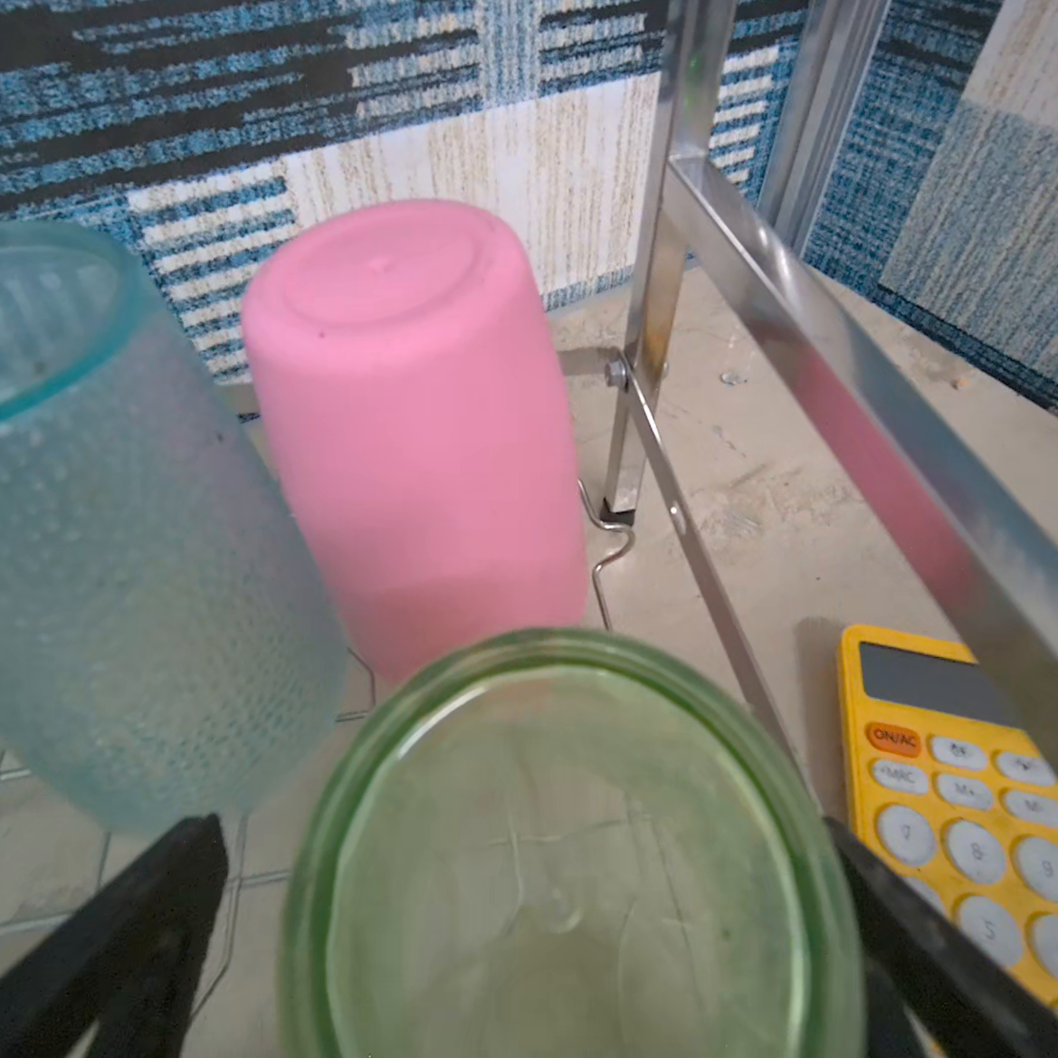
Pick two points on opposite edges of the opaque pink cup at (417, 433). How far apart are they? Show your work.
Actual size ≈ 6.1 cm
Opposite edges: (278, 474), (566, 391)
Apparent size = √((566 − 278)² + (474 − 391)²) = 300 px
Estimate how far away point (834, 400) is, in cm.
10.9
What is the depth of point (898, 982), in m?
0.07
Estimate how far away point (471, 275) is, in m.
0.12
